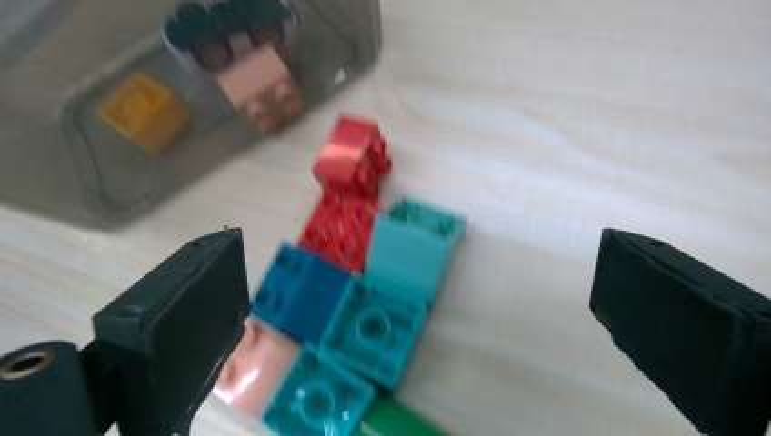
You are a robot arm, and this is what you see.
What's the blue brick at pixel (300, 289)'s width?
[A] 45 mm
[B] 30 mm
[B] 30 mm
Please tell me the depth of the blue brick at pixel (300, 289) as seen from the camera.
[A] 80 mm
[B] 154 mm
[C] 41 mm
[B] 154 mm
